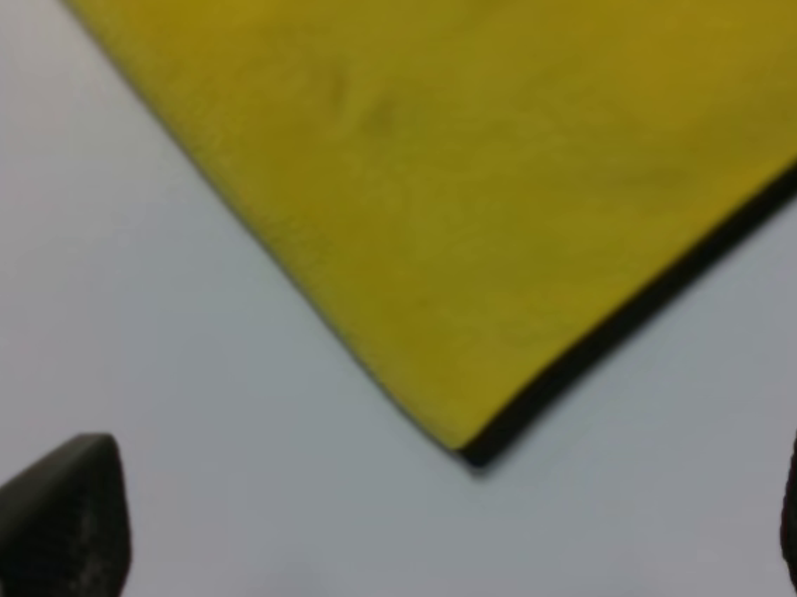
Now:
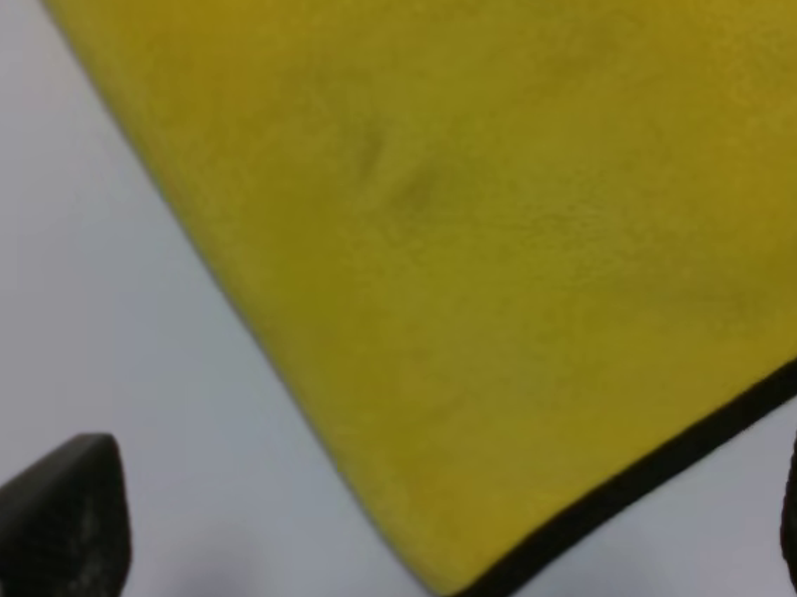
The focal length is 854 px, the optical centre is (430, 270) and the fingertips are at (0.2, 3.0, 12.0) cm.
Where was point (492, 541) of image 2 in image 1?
[490, 397]
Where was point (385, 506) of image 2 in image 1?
[396, 377]
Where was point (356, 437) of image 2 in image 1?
[365, 323]
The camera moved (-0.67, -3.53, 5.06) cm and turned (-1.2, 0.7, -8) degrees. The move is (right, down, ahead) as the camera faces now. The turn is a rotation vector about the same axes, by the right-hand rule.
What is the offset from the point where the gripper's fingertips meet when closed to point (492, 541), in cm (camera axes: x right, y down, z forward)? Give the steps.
In image 1: (490, 397)
Lens distortion: small
Corrected for the turn = (490, 397) rotated by (1.2, -0.7, 8) degrees = (462, 385)
Parallax in y = 385 − 541 = -156 px
Pixels from centre = 385 − 270 = 115 px
Depth = (focal length × move down − pixels from centre × move ahead) ÷ parallax = (854 × (-3.53) − 115 × 5.06) ÷ (-156) = (-3014.62 − 581.9) ÷ (-156) = -3596.52 ÷ (-156) = 23.1 cm
Right of the camera = (x − centre x) × depth ÷ focal length = (492 − 430) × 23.1 ÷ 854 = 1.7 cm
Down from the camera = (y − centre y) × depth ÷ focal length = (541 − 270) × 23.1 ÷ 854 = 7.3 cm
From the fingertips = (right, down, depth) − fingertips = (1.7, 7.3, 23.1) − (0.2, 3.0, 12.0) = (1.5, 4.3, 11.1) cm
Is that point where the fingertips would close? no
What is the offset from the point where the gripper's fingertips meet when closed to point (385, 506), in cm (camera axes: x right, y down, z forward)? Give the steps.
In image 1: (396, 377)
Lens distortion: small
Corrected for the turn = (396, 377) rotated by (1.2, -0.7, 8) degrees = (372, 353)
Parallax in y = 353 − 506 = -153 px
Pixels from centre = 353 − 270 = 83 px
Depth = (focal length × move down − pixels from centre × move ahead) ÷ parallax = (854 × (-3.53) − 83 × 5.06) ÷ (-153) = (-3014.62 − 419.98) ÷ (-153) = -3434.6 ÷ (-153) = 22.4 cm
Right of the camera = (x − centre x) × depth ÷ focal length = (385 − 430) × 22.4 ÷ 854 = -1.2 cm
Down from the camera = (y − centre y) × depth ÷ focal length = (506 − 270) × 22.4 ÷ 854 = 6.2 cm
From the fingertips = (right, down, depth) − fingertips = (-1.2, 6.2, 22.4) − (0.2, 3.0, 12.0) = (-1.4, 3.2, 10.4) cm
Is that point where the fingertips would close? no
